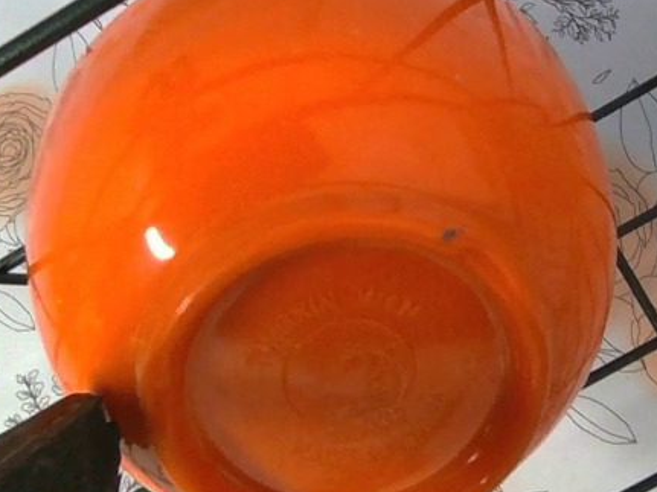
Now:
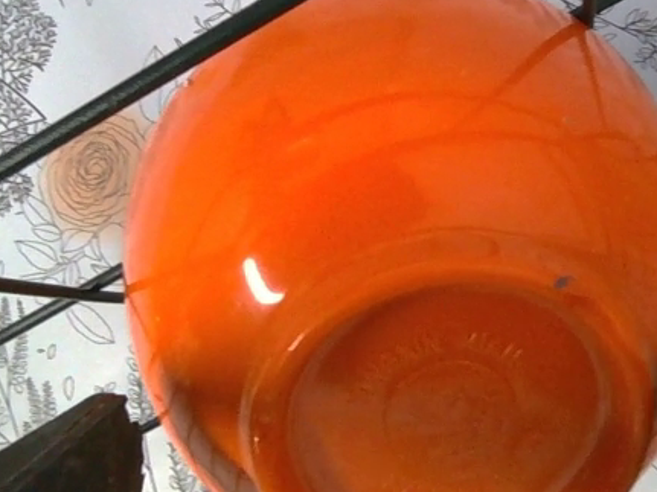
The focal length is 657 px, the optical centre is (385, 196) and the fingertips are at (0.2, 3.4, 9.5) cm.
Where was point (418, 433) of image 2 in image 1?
[319, 394]
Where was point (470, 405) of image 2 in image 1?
[369, 365]
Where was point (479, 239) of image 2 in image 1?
[378, 195]
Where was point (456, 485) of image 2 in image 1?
[359, 445]
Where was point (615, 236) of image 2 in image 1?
[519, 198]
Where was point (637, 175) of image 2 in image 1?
[543, 138]
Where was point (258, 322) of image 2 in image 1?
[150, 282]
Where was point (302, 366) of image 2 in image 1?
[196, 328]
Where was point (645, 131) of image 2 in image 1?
[552, 95]
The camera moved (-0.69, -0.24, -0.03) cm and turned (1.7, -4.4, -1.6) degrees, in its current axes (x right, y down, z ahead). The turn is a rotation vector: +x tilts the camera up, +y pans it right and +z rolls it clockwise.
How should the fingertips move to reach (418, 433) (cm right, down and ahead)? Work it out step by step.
In image 1: (319, 394)
Lens distortion: small
Without the rotation = (319, 394) rotated by (-1.7, 4.4, 1.6) degrees = (363, 413)
Disparity in x = 363 - 418 = -55 px
Pixels from centre = 363 - 385 = -22 px
Depth = (focal length × move right - pixels from centre × move ahead) / disparity = (657 × (-0.69) - (-22) × (-0.03)) / (-55) = (-453.33 - 0.66) / (-55) = -453.99 / (-55) = 8.3 cm
Right of the camera = (x - centre x) × depth / focal length = (418 - 385) × 8.3 / 657 = 0.4 cm
Down from the camera = (y - centre y) × depth / focal length = (433 - 196) × 8.3 / 657 = 3.0 cm
From the fingertips = (right, down, depth) - fingertips = (0.4, 3.0, 8.3) - (0.2, 3.4, 9.5) = (0.2, -0.4, -1.2) cm
Between the fingers? yes
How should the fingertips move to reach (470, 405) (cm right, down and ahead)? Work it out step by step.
In image 1: (369, 365)
Lens distortion: small
Without the rotation = (369, 365) rotated by (-1.7, 4.4, 1.6) degrees = (415, 386)
Disparity in x = 415 - 470 = -55 px
Pixels from centre = 415 - 385 = 30 px
Depth = (focal length × move right - pixels from centre × move ahead) / disparity = (657 × (-0.69) - 30 × (-0.03)) / (-55) = (-453.33 - (-0.9)) / (-55) = -452.43 / (-55) = 8.2 cm
Right of the camera = (x - centre x) × depth / focal length = (470 - 385) × 8.2 / 657 = 1.1 cm
Down from the camera = (y - centre y) × depth / focal length = (405 - 196) × 8.2 / 657 = 2.6 cm
From the fingertips = (right, down, depth) - fingertips = (1.1, 2.6, 8.2) - (0.2, 3.4, 9.5) = (0.9, -0.8, -1.3) cm
Between the fingers? maybe
